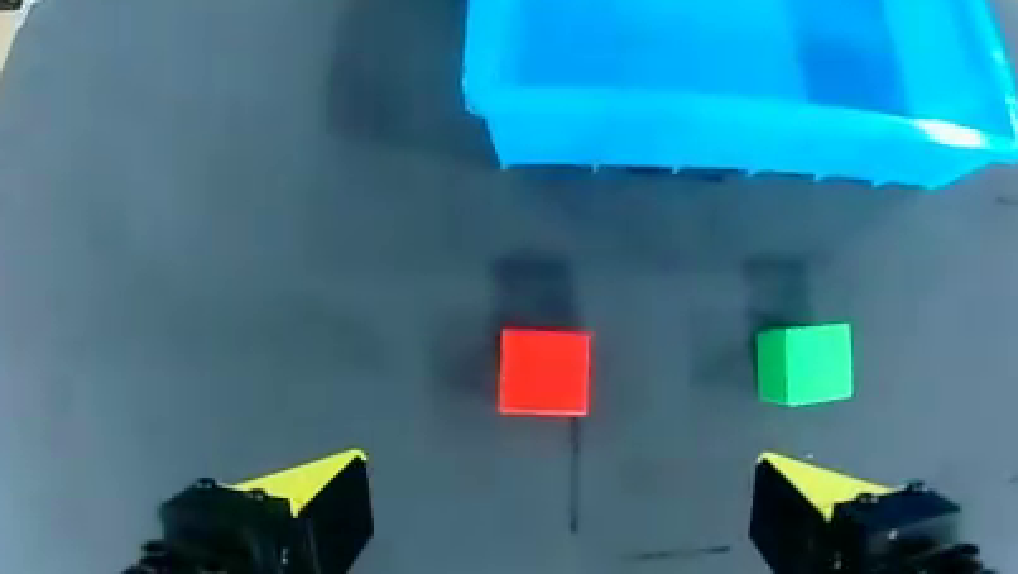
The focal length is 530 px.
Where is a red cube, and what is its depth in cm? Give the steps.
Pixel: (544, 380)
Endpoints: (501, 371), (587, 374)
Apparent size = √((587 - 501)² + (374 - 371)²) = 86 px
Physical size ≈ 2.9 cm
Depth = focal length × physical size / apparent size = 530 × 2.9 / 86 = 17.9 cm
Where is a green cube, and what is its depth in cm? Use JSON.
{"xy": [802, 362], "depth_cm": 18.1}
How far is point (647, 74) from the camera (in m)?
0.225
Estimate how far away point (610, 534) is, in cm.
19.6
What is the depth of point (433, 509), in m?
0.195
